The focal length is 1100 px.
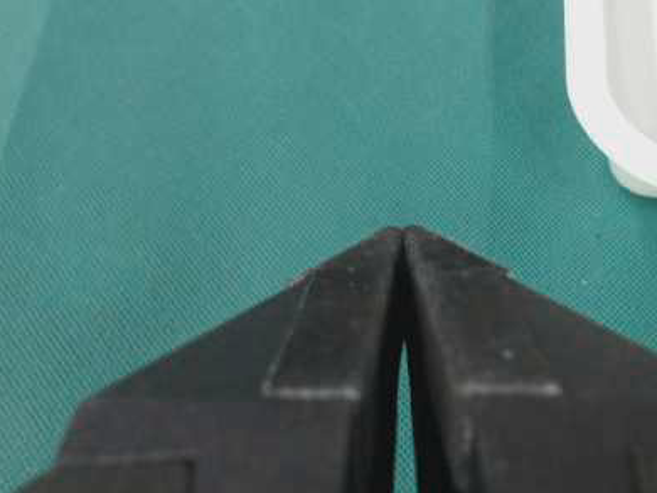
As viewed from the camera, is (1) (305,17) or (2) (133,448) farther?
(1) (305,17)

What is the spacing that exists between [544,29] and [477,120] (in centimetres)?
4.3

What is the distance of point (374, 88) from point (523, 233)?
0.204 feet

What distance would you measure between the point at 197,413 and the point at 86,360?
0.183 meters

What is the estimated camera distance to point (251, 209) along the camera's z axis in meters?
0.295

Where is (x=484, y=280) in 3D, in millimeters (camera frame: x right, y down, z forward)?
(16, 3, 112)

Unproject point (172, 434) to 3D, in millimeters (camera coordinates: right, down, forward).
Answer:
(-12, 15, 89)

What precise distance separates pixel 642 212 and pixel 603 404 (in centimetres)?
22.5

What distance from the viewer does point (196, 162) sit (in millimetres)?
302

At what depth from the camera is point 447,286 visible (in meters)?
0.110

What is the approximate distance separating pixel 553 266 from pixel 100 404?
211 mm

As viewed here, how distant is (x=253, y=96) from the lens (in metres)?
0.315

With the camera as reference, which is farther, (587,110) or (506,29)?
(506,29)

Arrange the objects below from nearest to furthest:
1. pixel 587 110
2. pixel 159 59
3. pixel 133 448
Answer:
pixel 133 448, pixel 587 110, pixel 159 59

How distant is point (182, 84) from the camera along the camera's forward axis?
31.5 centimetres

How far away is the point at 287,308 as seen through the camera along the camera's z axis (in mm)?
118

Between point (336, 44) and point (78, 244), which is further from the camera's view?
point (336, 44)

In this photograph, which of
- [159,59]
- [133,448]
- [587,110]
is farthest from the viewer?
[159,59]

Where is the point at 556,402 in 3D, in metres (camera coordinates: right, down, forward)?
(0.018, 0.012, 0.085)

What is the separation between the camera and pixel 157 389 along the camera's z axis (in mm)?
98

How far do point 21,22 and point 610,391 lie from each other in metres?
0.267

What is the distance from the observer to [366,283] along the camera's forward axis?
0.376 feet

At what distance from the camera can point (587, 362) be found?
0.101 metres
